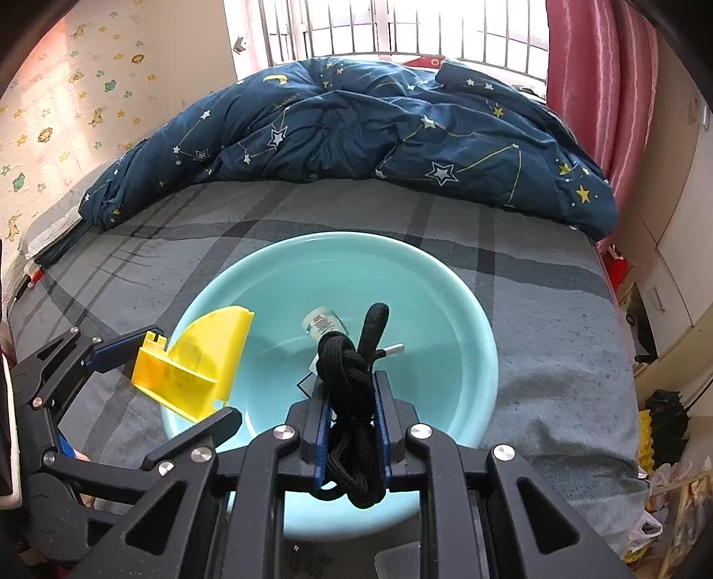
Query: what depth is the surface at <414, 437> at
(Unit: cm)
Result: 7.6 cm
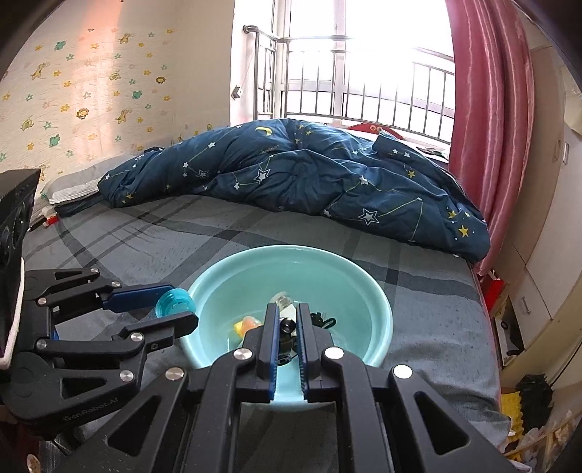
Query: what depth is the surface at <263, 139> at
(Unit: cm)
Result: 70.9 cm
